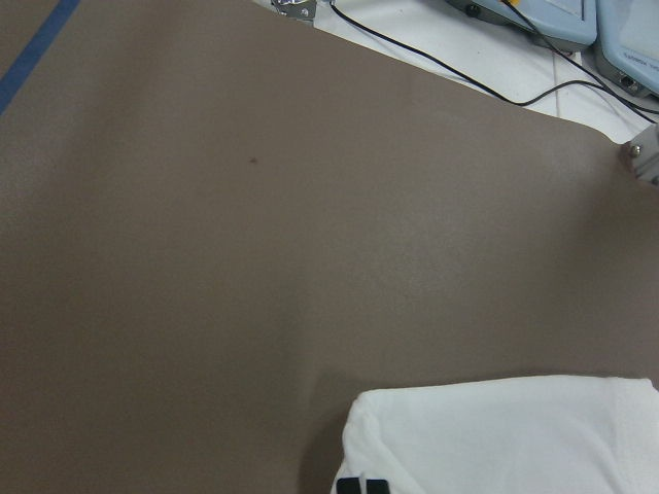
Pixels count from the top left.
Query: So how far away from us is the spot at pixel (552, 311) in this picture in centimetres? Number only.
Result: 26.3
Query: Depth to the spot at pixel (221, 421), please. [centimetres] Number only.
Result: 19.0
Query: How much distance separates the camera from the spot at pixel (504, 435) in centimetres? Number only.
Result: 22.2
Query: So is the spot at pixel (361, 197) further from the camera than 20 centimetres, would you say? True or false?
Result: true
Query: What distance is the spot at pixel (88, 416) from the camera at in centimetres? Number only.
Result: 17.8
